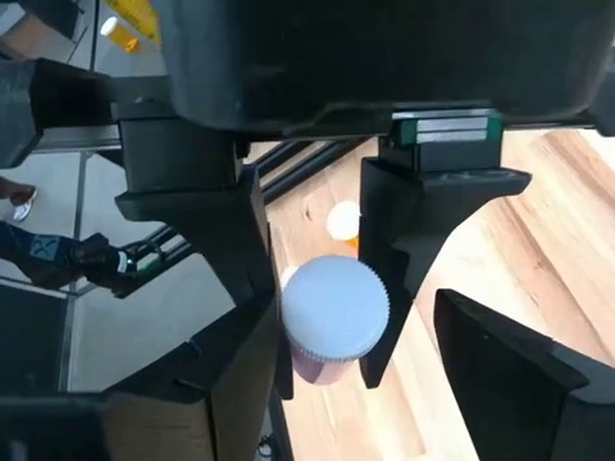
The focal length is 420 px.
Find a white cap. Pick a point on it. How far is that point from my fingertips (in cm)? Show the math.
Where the fingertips would meet: at (361, 305), depth: about 10.9 cm
White cap: at (335, 296), depth: about 10.6 cm
Ahead = object depth - fingertip depth = 10.6 - 10.9 = -0.3 cm
Right of the fingertips: about -0.7 cm
Down from the fingertips: about -0.3 cm
Straight-line distance = sqrt(ahead^2 + right^2 + down^2) = sqrt((-0.3)^2 + (-0.7)^2 + (-0.3)^2) = 0.8 cm
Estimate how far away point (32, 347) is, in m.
1.991
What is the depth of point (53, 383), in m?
2.001
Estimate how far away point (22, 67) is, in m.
0.079
